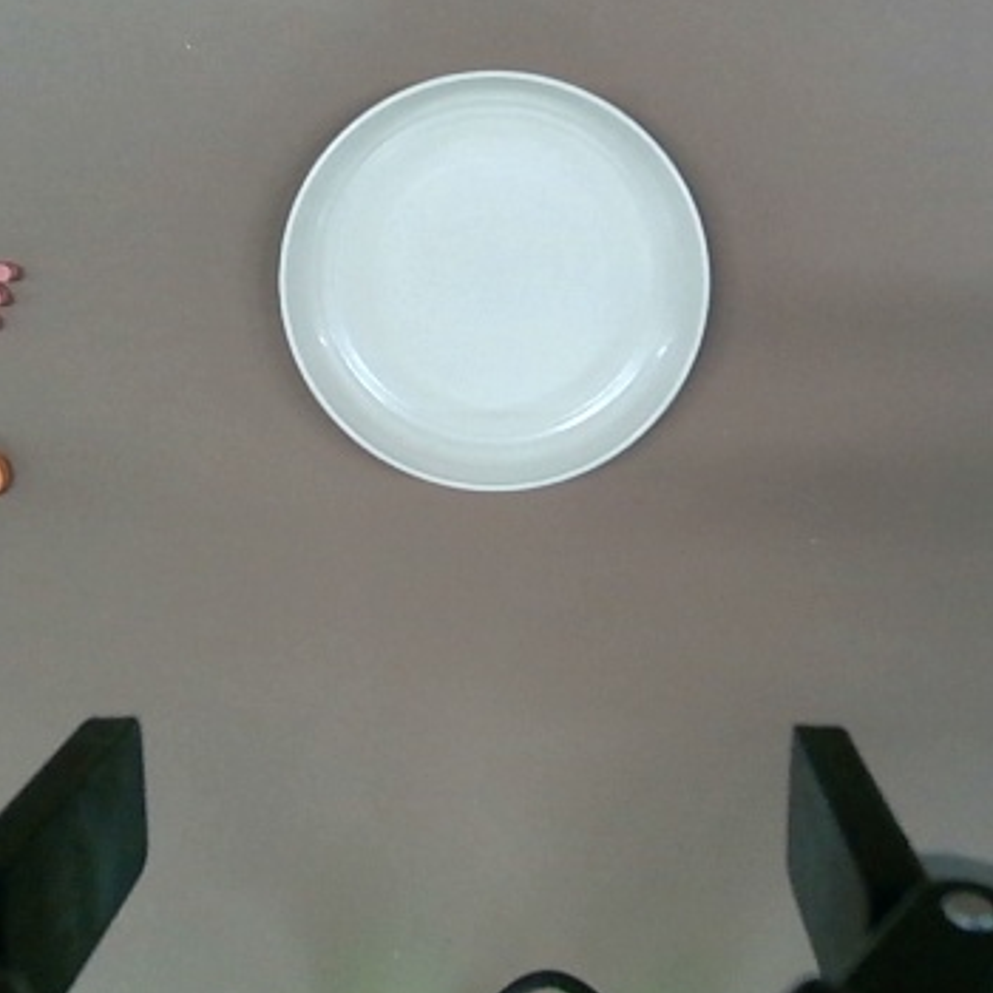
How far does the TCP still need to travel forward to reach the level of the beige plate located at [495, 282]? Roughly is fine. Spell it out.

thirty-seven centimetres

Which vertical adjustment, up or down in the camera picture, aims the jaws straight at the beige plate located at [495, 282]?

up

